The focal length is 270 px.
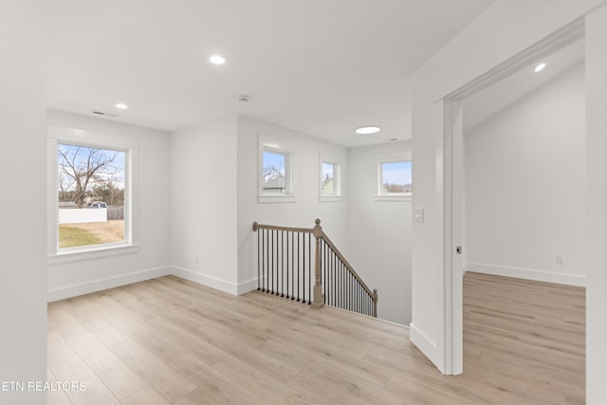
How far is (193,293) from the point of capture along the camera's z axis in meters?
3.72

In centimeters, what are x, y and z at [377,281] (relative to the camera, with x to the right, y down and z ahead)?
(164, 174, 586)

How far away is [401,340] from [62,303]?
13.5 ft

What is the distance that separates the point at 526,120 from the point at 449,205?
11.7 ft

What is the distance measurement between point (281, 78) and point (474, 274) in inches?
176

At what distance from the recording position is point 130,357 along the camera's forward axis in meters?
2.23

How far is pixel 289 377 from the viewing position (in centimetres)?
197

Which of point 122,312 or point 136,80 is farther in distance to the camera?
point 122,312

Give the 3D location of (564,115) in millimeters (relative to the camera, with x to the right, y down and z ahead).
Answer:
(3894, -1300, 3957)

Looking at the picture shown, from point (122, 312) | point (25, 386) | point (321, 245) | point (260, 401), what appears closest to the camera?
point (25, 386)

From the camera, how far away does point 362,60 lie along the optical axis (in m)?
2.27

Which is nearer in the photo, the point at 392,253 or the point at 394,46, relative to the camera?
the point at 394,46

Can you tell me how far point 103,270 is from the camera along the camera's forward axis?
3895 millimetres

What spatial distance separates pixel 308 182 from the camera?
503 centimetres

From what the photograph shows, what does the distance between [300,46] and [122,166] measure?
3.62 m

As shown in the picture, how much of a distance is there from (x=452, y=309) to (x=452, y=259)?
1.24 feet

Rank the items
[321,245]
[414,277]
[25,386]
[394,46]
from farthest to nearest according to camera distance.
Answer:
[321,245], [414,277], [394,46], [25,386]

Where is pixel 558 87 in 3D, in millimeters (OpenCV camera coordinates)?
(3843, -1732, 4008)

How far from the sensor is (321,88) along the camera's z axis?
9.36ft

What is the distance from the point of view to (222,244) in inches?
151

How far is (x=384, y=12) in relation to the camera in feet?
5.55

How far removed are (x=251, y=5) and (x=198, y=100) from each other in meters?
1.78

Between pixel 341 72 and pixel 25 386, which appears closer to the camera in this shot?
pixel 25 386
